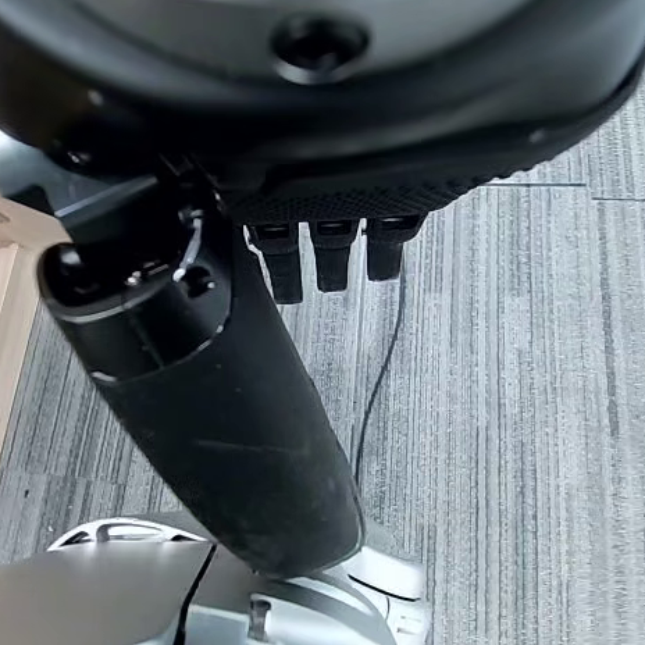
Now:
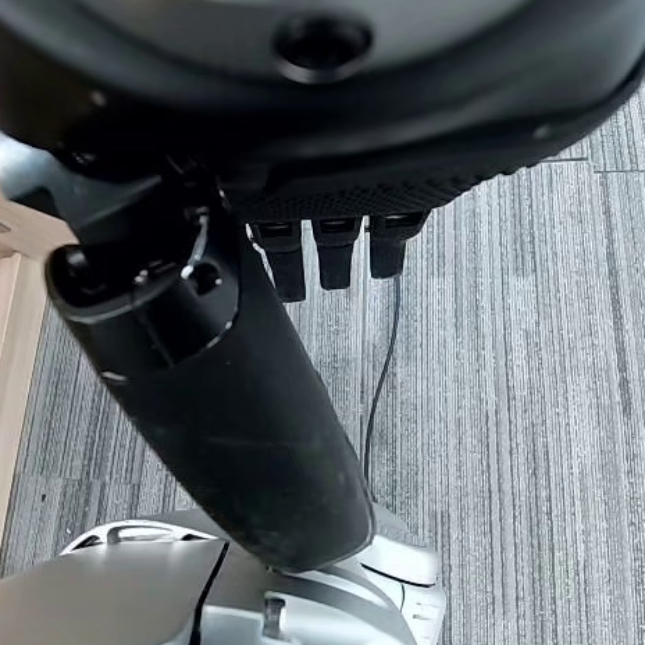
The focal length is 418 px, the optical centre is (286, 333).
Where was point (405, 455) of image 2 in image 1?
[394, 467]
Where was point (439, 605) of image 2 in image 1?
[423, 620]
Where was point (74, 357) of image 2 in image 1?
[65, 354]
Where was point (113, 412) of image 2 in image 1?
[102, 410]
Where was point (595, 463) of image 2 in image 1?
[581, 484]
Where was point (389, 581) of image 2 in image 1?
[375, 593]
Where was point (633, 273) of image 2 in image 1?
[625, 299]
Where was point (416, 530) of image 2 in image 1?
[402, 543]
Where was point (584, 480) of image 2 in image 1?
[570, 501]
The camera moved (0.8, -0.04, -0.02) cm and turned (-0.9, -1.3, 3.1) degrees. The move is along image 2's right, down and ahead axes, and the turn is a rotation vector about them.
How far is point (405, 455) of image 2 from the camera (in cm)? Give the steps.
Same point in image 1: (394, 467)
Lens distortion: small
Without the rotation = (394, 467) rotated by (0.9, 1.3, -3.1) degrees = (411, 454)
Disparity in x = 411 - 405 = 6 px, too small to triangulate
Estimated depth ≈ 53.4 cm
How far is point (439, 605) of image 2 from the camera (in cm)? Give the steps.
Same point in image 1: (423, 620)
Lens distortion: small
Without the rotation = (423, 620) rotated by (0.9, 1.3, -3.1) degrees = (447, 605)
Disparity in x = 447 - 439 = 8 px, too small to triangulate
Estimated depth ≈ 23.8 cm
